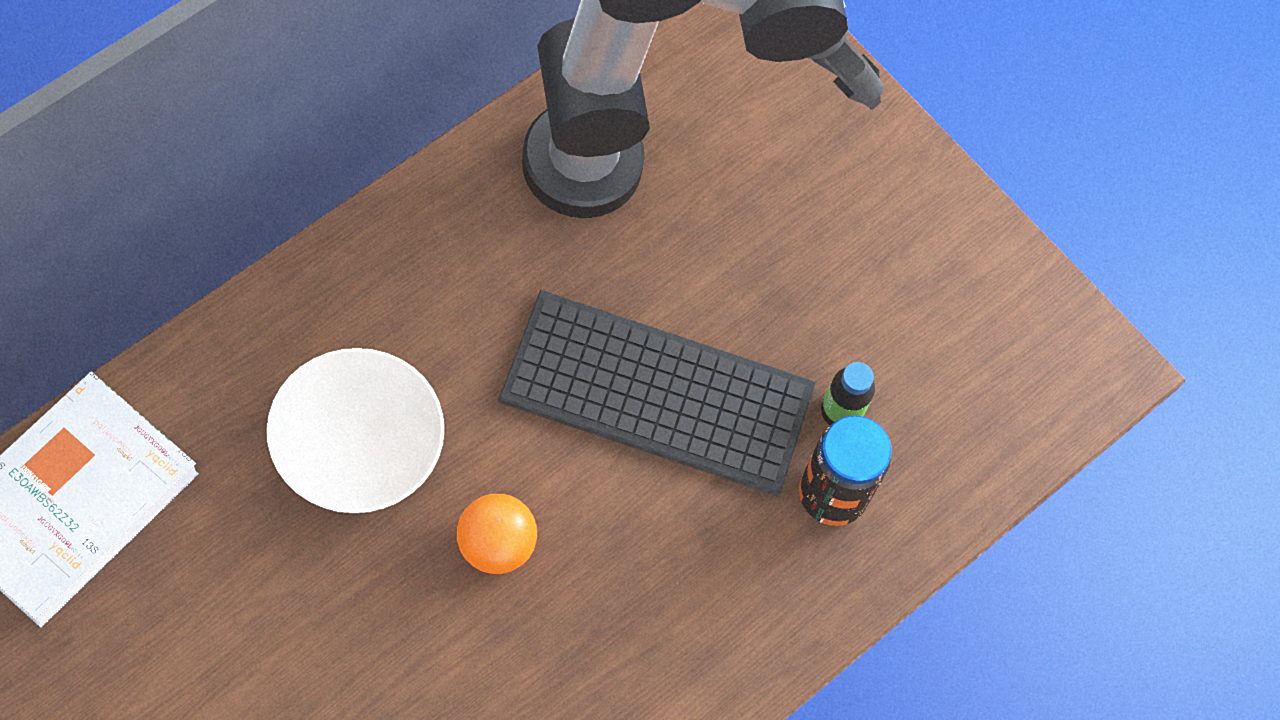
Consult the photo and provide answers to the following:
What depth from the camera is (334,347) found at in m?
2.208

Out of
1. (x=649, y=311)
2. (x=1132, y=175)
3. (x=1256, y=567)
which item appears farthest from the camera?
(x=1132, y=175)

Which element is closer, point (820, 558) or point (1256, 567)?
point (820, 558)

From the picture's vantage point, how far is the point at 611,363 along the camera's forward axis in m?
2.211

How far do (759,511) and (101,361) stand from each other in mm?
857

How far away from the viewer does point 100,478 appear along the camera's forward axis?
2.100m

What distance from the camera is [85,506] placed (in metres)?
2.087

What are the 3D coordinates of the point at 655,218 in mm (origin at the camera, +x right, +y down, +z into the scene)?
(16, -151, 2299)

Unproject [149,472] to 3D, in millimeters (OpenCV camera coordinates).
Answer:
(-478, 110, 2106)

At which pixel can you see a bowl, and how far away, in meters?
[355,430], 2.171 meters

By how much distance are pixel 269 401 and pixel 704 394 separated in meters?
0.440

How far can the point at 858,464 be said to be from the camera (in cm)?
206.5

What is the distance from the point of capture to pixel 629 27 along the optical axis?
6.542 ft

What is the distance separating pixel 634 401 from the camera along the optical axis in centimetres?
219.7

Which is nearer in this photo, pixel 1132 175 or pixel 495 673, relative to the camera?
pixel 495 673

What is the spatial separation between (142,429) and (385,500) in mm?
249

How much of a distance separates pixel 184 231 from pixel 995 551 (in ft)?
4.247

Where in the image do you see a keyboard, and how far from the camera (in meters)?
(658, 392), 2.203 meters

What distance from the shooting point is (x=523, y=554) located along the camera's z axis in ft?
6.850
